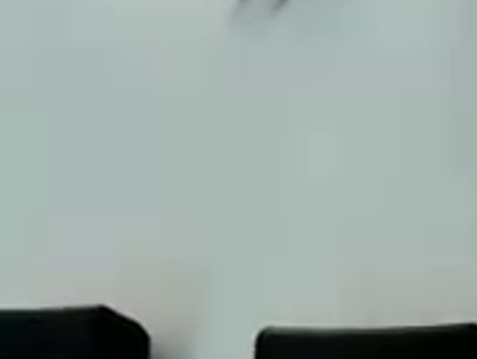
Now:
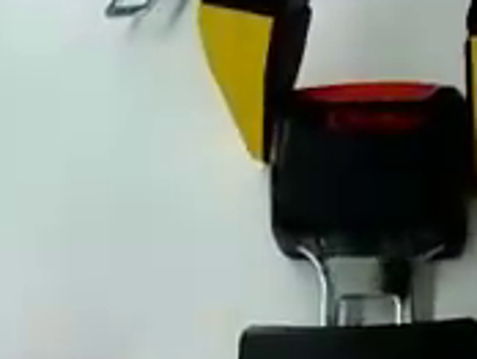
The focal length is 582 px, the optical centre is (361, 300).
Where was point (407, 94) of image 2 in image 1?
moved
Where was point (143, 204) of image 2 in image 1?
[229, 171]
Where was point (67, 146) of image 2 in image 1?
[159, 109]
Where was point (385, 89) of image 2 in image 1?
moved
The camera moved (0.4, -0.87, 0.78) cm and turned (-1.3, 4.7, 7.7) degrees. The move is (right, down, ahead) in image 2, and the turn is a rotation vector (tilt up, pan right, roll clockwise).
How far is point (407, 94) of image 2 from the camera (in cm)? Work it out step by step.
Match in image 1: it moved, so can't triangulate
Estimated depth ≈ 14.0 cm
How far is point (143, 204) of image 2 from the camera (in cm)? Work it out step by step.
Match in image 1: (229, 171)
Lens distortion: too large to triangulate
Estimated depth ≈ 16.4 cm
